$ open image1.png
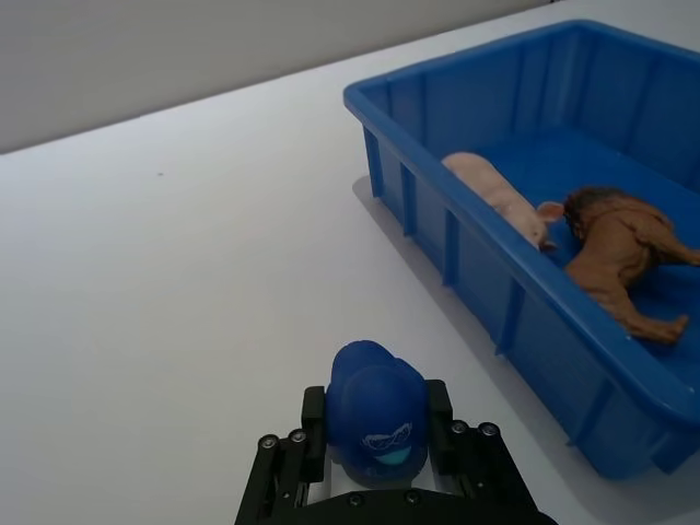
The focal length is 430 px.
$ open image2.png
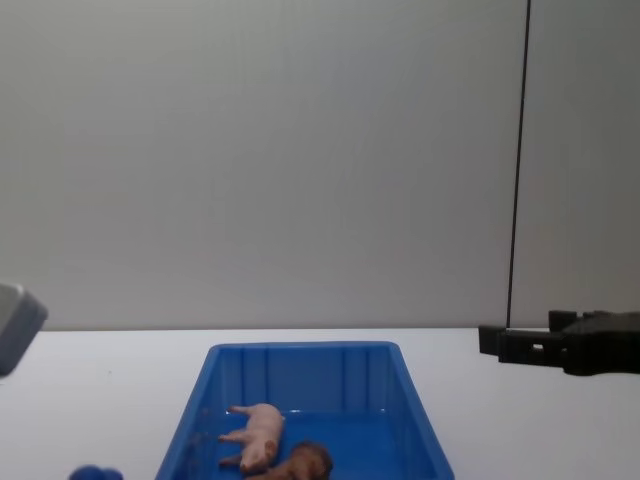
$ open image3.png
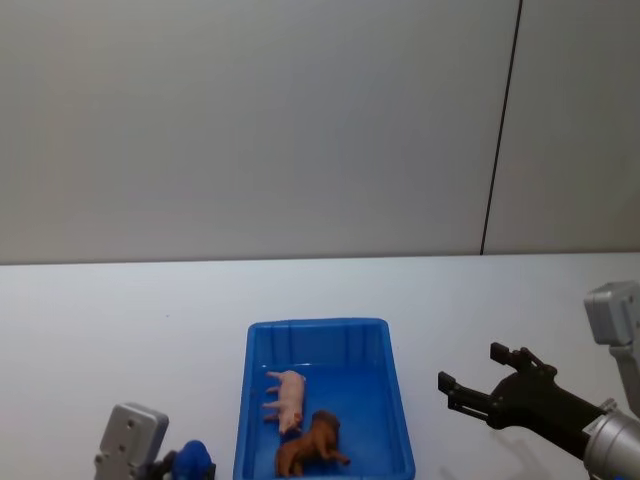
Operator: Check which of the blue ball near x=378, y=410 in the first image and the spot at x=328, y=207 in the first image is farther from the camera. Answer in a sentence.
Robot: Of the blue ball near x=378, y=410 in the first image and the spot at x=328, y=207 in the first image, the more remote from the camera is the spot at x=328, y=207 in the first image.
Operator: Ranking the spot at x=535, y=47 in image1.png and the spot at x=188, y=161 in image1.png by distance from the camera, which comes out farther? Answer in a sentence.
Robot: Of the spot at x=535, y=47 in image1.png and the spot at x=188, y=161 in image1.png, the camera is farther from the spot at x=188, y=161 in image1.png.
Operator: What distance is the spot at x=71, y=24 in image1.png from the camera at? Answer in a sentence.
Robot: The distance from the camera to the spot at x=71, y=24 in image1.png is 371 mm.
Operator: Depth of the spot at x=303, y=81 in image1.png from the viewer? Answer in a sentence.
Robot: The distance from the camera to the spot at x=303, y=81 in image1.png is 434 mm.
